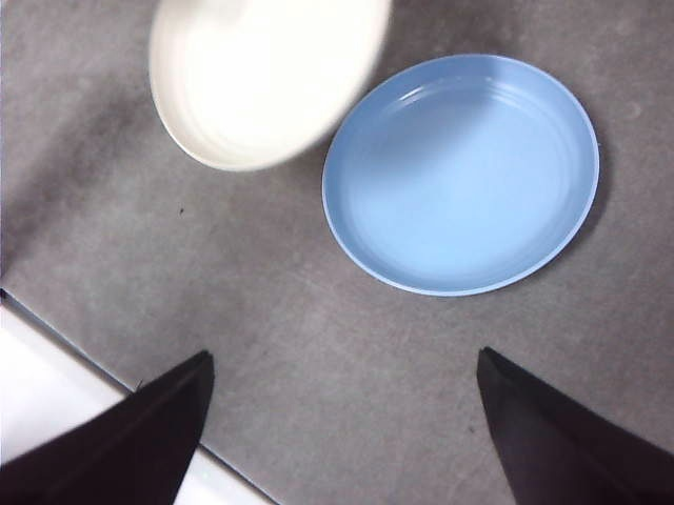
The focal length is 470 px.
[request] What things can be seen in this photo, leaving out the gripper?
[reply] Two plates, a grey surface and a white area
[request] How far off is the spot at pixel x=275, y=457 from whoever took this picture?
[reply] 34.3 cm.
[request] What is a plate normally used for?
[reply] It is used for holding and serving food.
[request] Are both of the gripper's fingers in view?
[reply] Yes, both are in view.
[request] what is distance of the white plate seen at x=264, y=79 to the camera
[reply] 35.5 cm.
